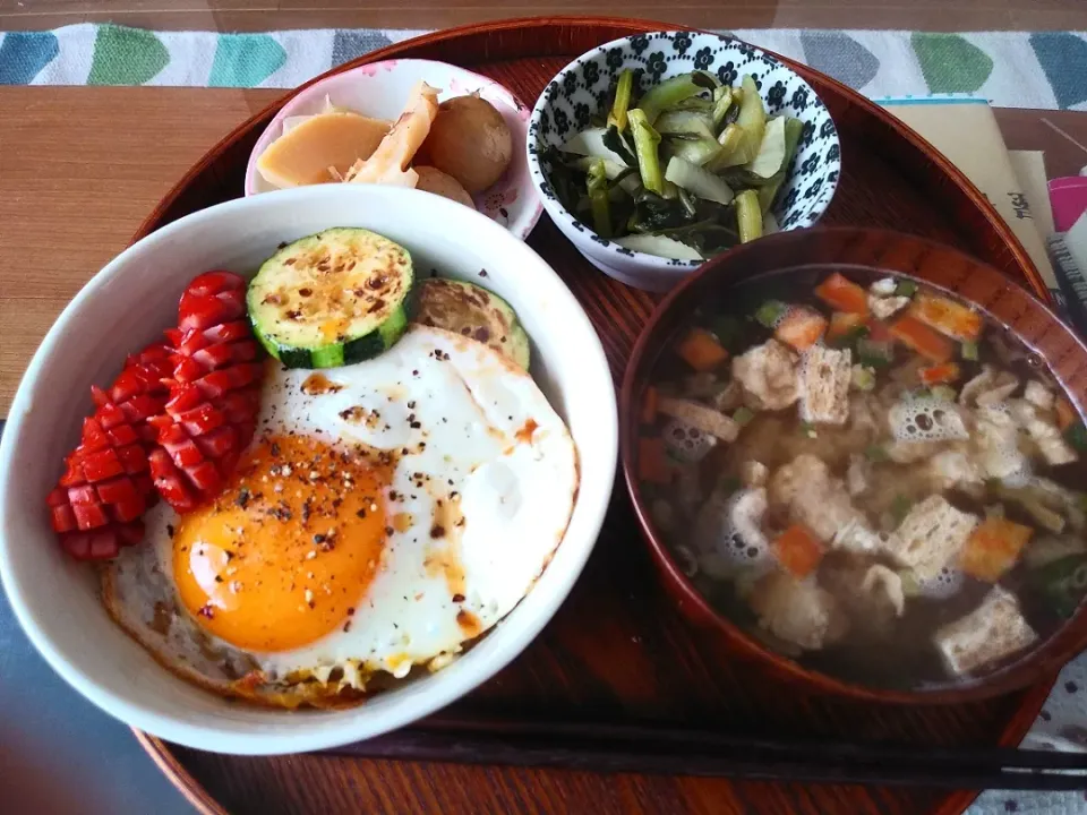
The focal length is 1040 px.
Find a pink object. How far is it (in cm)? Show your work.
Location: (388, 104)
Endpoints: (300, 91), (527, 159)
Size in pixels = √((527 − 300)² + (159 − 91)²) = 237 px
True size ≈ 7.9 cm
Depth = focal length × true size ÷ size in pixels = 1040 × 7.9 ÷ 237 = 34.7 cm
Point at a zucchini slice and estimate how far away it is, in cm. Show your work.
Location: (332, 298)
Endpoints: (253, 326), (412, 271)
Size in pixels = √((412 − 253)² + (326 − 271)²) = 168 px
True size ≈ 4.4 cm
Depth = focal length × true size ÷ size in pixels = 1040 × 4.4 ÷ 168 = 27.2 cm
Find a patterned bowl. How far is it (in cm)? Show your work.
Location: (650, 70)
Endpoints: (528, 140), (836, 129)
Size in pixels = √((836 − 528)² + (140 − 129)²) = 308 px
True size ≈ 9.8 cm
Depth = focal length × true size ÷ size in pixels = 1040 × 9.8 ÷ 308 = 33.1 cm
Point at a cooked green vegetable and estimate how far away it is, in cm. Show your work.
Location: (677, 164)
Endpoints: (550, 178), (795, 151)
Size in pixels = √((795 − 550)² + (178 − 151)²) = 246 px
True size ≈ 7.7 cm
Depth = focal length × true size ÷ size in pixels = 1040 × 7.7 ÷ 246 = 32.6 cm
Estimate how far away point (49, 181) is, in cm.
36.8
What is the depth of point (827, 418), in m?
0.279
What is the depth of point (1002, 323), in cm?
28.0
